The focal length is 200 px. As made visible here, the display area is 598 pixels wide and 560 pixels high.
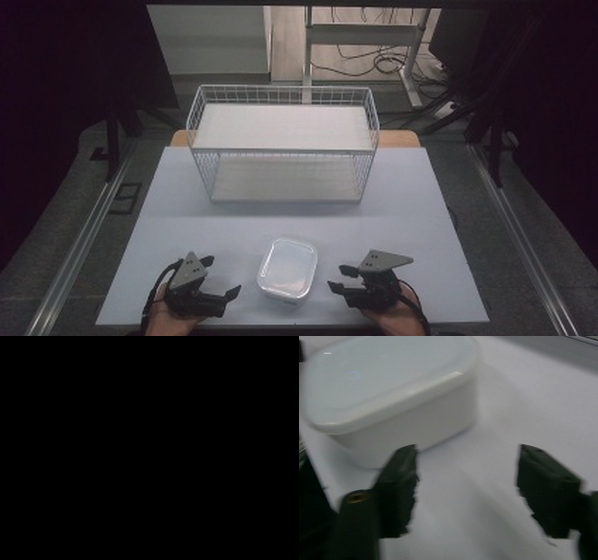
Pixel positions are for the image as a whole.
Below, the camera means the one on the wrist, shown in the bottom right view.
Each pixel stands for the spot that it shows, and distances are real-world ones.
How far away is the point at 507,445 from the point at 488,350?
0.148 m

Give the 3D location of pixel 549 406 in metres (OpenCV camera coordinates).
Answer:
(0.095, -0.039, 0.189)

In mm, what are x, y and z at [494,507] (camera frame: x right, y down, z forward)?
(33, 43, 145)

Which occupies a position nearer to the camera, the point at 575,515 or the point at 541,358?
the point at 575,515

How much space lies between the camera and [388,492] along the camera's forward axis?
0.065m

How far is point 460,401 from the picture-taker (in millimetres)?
167

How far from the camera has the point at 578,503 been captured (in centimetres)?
6.8

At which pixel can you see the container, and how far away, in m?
[393,406], 0.143 m

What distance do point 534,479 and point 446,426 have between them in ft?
0.355

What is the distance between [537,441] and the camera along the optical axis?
16.9cm

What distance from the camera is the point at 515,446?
0.170m

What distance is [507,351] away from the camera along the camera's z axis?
248 millimetres

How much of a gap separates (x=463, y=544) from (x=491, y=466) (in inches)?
2.47

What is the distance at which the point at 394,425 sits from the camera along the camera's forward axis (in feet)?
0.514

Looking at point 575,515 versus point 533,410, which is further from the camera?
point 533,410

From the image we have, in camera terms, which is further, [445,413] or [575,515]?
[445,413]

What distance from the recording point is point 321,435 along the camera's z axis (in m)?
0.214

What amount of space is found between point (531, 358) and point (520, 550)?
0.207 metres
